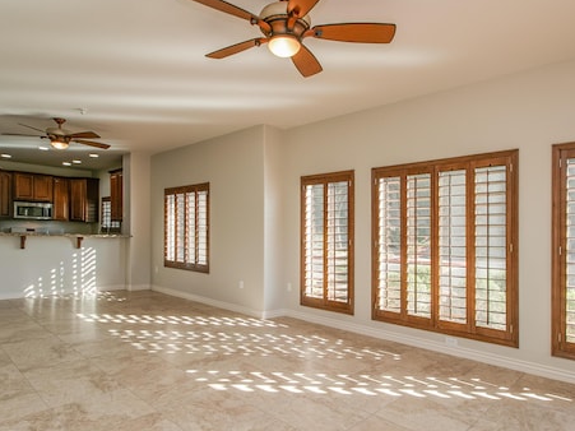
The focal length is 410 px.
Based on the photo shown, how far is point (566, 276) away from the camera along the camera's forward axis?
345 cm

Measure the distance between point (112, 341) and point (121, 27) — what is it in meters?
3.16

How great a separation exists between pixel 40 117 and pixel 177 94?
7.55 ft

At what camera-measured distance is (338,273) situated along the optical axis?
517cm

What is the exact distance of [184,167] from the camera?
7262 mm

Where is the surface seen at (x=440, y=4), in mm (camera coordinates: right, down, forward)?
(996, -1370, 2739)

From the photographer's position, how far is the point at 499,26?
3012 millimetres

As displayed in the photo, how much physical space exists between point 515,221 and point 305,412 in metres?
2.54

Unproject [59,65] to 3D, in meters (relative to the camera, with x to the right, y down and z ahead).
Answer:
(-2.07, -1.35, 3.76)

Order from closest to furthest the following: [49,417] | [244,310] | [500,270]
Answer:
1. [49,417]
2. [500,270]
3. [244,310]

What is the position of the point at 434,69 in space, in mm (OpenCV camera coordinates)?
(1324, -1314, 3771)

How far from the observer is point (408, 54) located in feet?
11.4

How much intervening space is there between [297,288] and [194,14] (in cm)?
378

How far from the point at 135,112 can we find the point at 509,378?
5.01 metres

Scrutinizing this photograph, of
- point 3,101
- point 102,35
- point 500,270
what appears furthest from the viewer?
point 3,101

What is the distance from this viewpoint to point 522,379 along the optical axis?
3.44 meters

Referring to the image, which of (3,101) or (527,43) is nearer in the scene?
(527,43)

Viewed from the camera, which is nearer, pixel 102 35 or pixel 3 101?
pixel 102 35

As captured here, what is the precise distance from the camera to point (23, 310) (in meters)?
5.93

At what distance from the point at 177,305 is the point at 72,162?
4.76 metres

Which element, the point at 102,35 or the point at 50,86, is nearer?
the point at 102,35

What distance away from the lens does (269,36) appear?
2.53 meters

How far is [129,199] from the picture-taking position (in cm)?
800
